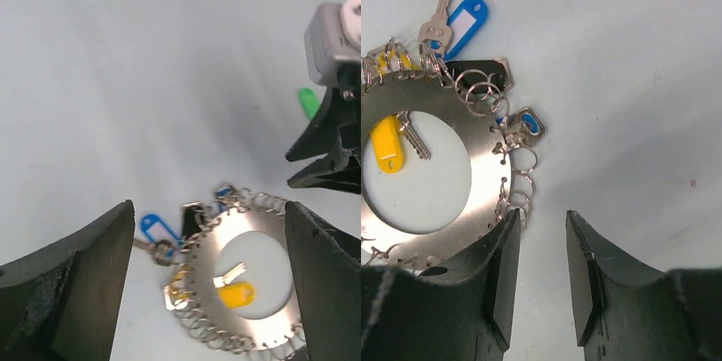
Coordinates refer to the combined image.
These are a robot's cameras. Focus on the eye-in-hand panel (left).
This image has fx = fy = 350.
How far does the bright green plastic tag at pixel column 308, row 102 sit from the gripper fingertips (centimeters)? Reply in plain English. Measured from the fingertips, the bright green plastic tag at pixel column 308, row 102 is 31.4 centimetres away.
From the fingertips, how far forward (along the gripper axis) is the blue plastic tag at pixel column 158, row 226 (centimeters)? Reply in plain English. For the fingertips to be even with the blue plastic tag at pixel column 158, row 226, the arm must advance 9.3 centimetres.
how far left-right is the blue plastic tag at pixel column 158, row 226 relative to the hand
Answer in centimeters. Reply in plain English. The left/right gap between the gripper fingers and the blue plastic tag at pixel column 158, row 226 measures 5.1 centimetres left.
